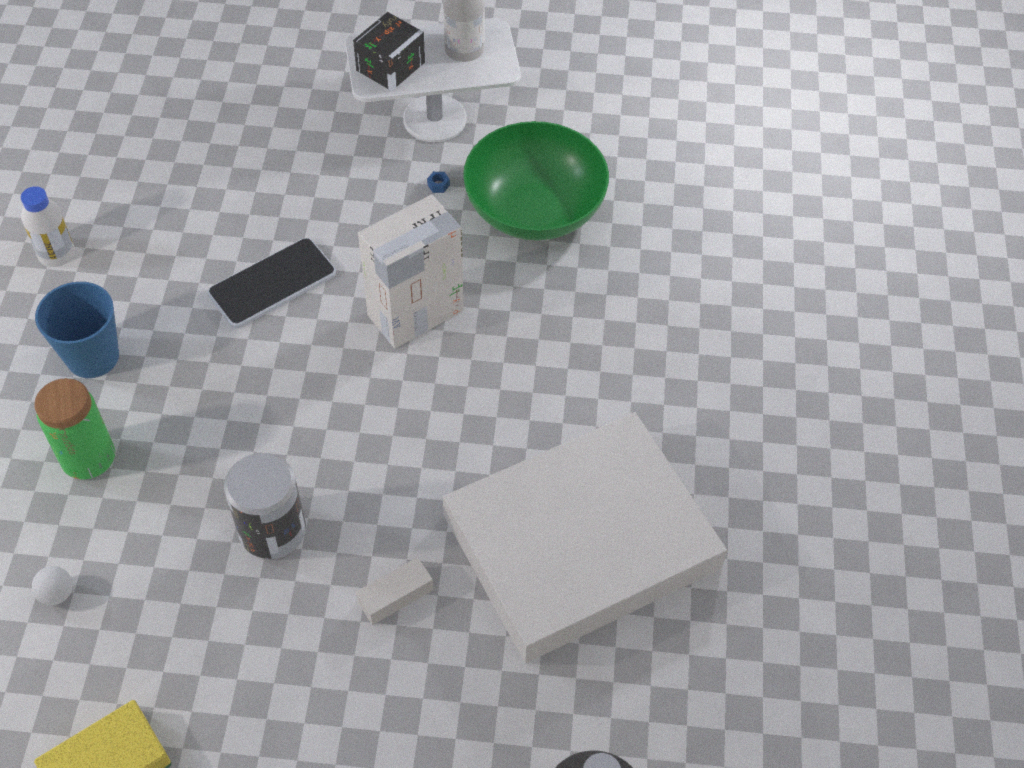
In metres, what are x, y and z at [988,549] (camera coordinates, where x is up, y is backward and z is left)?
(-0.183, -1.532, -0.528)

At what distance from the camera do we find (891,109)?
6.257 ft

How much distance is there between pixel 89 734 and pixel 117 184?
0.757 meters

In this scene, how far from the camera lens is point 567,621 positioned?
56.18 inches

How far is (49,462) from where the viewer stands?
157.4 cm

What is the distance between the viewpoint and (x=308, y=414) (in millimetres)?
1616

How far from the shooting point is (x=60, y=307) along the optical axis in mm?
1616

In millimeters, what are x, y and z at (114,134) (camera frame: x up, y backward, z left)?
(335, -1858, 534)

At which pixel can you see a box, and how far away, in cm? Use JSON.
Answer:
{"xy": [412, 270], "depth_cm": 157.3}

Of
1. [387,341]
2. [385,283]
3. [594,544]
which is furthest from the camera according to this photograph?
[387,341]

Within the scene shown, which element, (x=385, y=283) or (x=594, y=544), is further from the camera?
(x=385, y=283)

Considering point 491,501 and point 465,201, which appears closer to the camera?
point 491,501

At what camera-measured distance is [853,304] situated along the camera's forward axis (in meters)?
1.718

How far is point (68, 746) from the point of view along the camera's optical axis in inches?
53.55

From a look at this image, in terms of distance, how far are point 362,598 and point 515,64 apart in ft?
2.403

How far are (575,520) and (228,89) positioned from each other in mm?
831

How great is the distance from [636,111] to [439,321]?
17.61 inches

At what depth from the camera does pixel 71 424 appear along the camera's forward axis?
1.470 m
